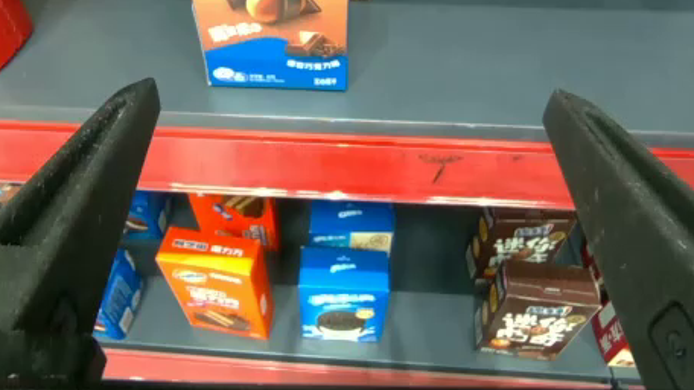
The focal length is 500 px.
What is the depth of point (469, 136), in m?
0.266
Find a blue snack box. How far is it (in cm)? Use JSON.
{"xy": [124, 288], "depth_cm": 55.6}
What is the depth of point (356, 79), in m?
0.293
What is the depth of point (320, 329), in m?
0.545
